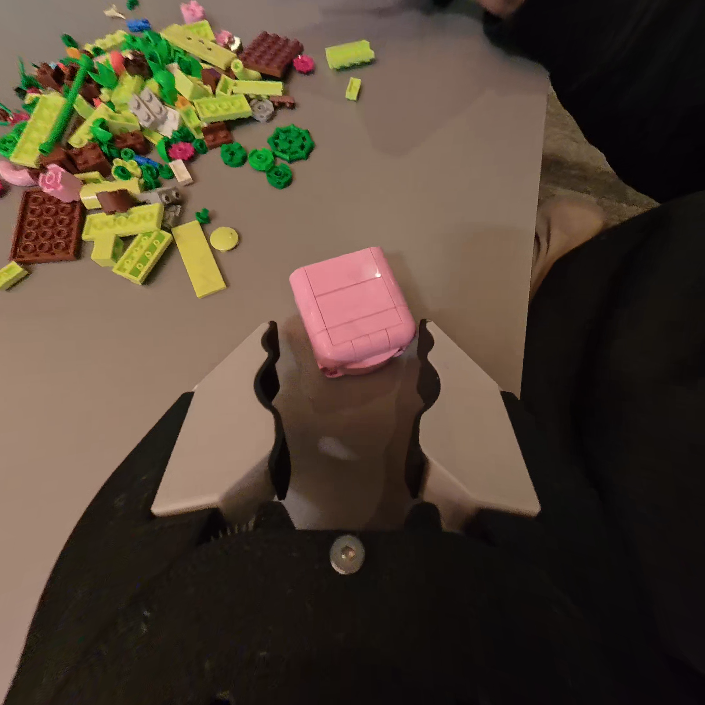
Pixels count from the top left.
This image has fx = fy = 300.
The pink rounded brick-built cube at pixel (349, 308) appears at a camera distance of 13 centimeters.
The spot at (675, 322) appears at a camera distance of 14 centimeters.
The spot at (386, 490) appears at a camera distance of 14 centimeters.
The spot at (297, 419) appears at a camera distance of 15 centimeters.
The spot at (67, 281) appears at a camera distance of 16 centimeters.
